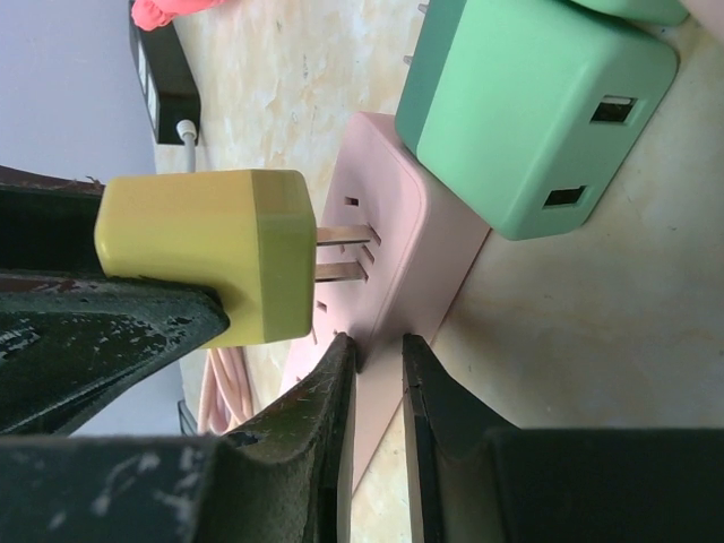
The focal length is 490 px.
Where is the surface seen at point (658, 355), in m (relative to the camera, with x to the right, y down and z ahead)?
(0.059, 0.017, 0.092)

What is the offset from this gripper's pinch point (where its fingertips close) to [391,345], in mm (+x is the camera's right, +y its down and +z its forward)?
(1, 0, -6)

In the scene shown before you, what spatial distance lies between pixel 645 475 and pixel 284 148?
0.243 m

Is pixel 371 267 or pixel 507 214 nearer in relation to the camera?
pixel 507 214

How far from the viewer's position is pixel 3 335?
100mm

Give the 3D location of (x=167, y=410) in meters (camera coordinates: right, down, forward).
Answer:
(-0.282, 0.202, 0.733)

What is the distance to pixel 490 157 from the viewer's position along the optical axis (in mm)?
91

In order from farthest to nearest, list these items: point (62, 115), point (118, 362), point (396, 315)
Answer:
point (62, 115) > point (396, 315) > point (118, 362)

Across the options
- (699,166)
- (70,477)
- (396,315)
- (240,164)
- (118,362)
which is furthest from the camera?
(240,164)

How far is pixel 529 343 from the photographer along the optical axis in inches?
4.79

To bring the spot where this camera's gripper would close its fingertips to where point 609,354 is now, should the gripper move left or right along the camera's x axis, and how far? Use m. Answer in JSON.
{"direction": "right", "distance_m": 0.046}

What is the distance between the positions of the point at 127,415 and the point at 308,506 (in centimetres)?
75.2

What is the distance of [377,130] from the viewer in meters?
0.123

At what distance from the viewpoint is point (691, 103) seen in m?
0.081

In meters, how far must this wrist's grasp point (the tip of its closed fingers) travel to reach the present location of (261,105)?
0.182

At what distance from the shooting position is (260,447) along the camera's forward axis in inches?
2.73

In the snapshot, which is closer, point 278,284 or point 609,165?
point 609,165

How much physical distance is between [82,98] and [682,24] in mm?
720

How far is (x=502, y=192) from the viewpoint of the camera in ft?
0.296

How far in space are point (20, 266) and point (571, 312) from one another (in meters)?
0.133

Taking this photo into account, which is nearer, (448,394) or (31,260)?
(448,394)

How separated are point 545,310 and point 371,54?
0.362ft

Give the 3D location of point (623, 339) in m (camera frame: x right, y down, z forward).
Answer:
(0.055, 0.014, 0.098)

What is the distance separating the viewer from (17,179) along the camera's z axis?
117 mm

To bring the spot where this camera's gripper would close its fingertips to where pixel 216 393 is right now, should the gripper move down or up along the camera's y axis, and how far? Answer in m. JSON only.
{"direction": "down", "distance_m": 0.074}

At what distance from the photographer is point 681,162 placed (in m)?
0.084

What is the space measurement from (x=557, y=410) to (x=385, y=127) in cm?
8.3
